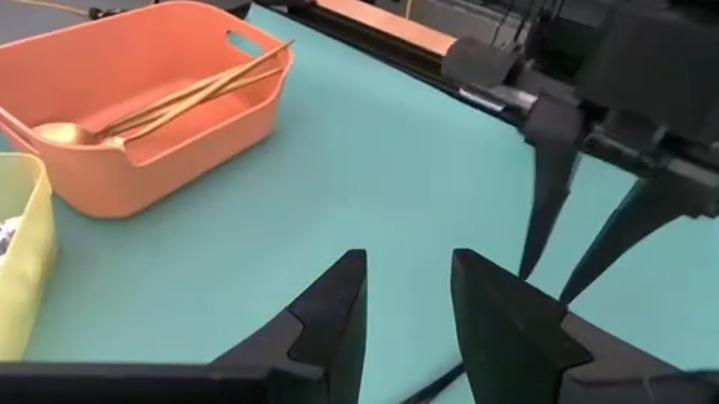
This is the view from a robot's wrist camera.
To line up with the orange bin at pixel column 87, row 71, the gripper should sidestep left.
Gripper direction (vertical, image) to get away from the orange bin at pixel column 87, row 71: down.
